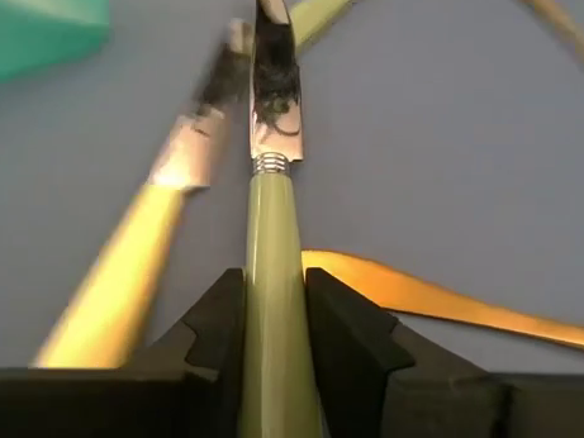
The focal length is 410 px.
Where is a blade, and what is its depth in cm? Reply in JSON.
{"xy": [276, 136], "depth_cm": 12.3}
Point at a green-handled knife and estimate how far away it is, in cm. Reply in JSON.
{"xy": [279, 395], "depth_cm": 8.0}
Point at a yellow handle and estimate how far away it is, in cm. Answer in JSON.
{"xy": [94, 338], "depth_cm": 9.8}
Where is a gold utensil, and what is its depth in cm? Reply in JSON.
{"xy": [398, 291], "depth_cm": 11.3}
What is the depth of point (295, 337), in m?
0.087
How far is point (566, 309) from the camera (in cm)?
11.8
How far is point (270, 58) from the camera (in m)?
0.139
